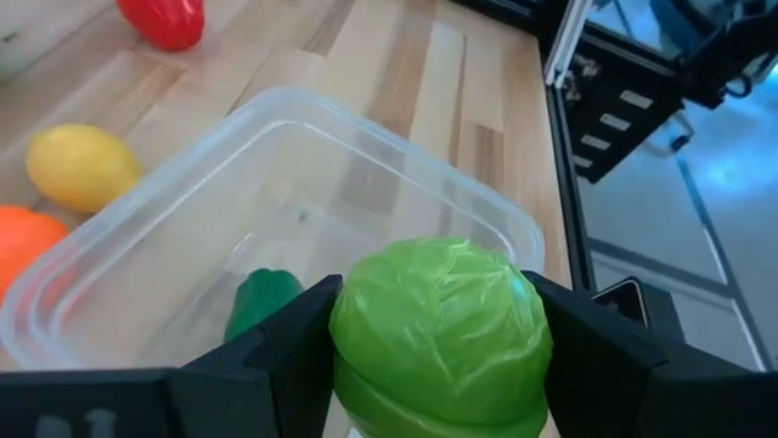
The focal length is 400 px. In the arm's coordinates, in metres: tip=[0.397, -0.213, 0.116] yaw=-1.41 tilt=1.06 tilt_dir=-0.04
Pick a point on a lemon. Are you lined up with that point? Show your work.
Lemon: at (80, 168)
Going straight down, the gripper lands at: (429, 291)
Gap right in the image ≈ -0.139 m
Gap up in the image ≈ 0.082 m
Image right, in the arm's axes = (cos(yaw), sin(yaw)) = (cos(-1.41), sin(-1.41)) = (0.160, -0.987)
Image up, in the arm's axes = (-sin(yaw), cos(yaw)) = (0.987, 0.160)
Move = gap right · image right + gap up · image up = -0.139 · (0.160, -0.987) + 0.082 · (0.987, 0.160) = (0.059, 0.150) m
Goal = tip + move = (0.397, -0.213) + (0.059, 0.150) = (0.456, -0.063) m
Distance to move = √(0.059² + 0.150²) = 0.161 m
Lined up (within 0.02 m)? 0.161 ≥ 0.02, so no
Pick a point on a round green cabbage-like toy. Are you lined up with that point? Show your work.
Round green cabbage-like toy: at (440, 327)
Going straight down, the gripper lands at: (429, 291)
Gap right in the image ≈ -0.011 m (measured parallel to the ground, though from here the point appears right of the landing spot)
Gap up in the image ≈ -0.024 m
Image right, in the arm's axes = (cos(yaw), sin(yaw)) = (cos(-1.41), sin(-1.41)) = (0.160, -0.987)
Image up, in the arm's axes = (-sin(yaw), cos(yaw)) = (0.987, 0.160)
Move = gap right · image right + gap up · image up = -0.011 · (0.160, -0.987) + (-0.024) · (0.987, 0.160) = (-0.025, 0.007) m
Goal = tip + move = (0.397, -0.213) + (-0.025, 0.007) = (0.372, -0.206) m
Distance to move = √((-0.025)² + 0.007²) = 0.026 m
Lined up (within 0.02 m)? 0.026 ≥ 0.02, so no
